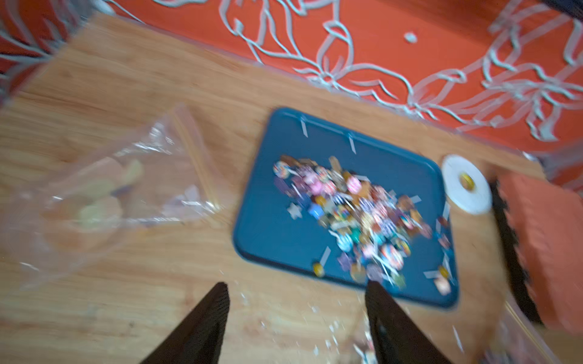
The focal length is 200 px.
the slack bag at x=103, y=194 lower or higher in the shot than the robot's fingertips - higher
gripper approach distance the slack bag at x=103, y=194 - 6.8 in
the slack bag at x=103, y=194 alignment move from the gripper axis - 10.2 in left / 2.3 in down
